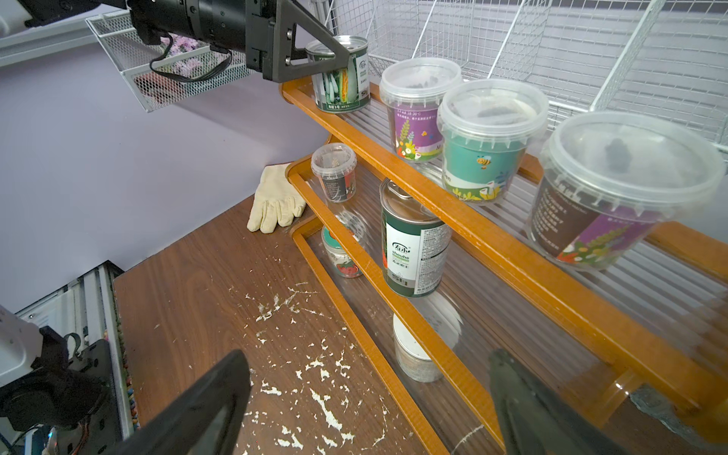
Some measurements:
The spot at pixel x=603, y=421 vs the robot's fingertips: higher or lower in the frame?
lower
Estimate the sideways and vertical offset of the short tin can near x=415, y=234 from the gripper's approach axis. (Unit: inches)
right: 1.7 / down: 0.8
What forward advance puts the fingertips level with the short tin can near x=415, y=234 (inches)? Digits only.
5.2
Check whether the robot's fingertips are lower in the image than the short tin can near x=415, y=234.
yes
